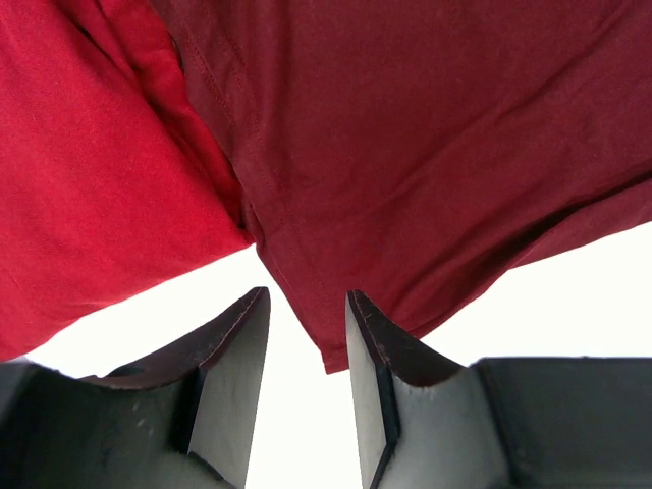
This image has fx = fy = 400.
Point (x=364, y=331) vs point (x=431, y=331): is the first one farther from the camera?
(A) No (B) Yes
(A) No

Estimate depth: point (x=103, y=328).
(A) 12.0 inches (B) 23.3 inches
(A) 12.0 inches

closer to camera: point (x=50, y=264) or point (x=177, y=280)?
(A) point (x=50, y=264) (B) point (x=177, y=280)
(A) point (x=50, y=264)

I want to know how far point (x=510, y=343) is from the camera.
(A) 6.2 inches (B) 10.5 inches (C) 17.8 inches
(B) 10.5 inches

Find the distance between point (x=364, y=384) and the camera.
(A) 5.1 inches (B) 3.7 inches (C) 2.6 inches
(B) 3.7 inches

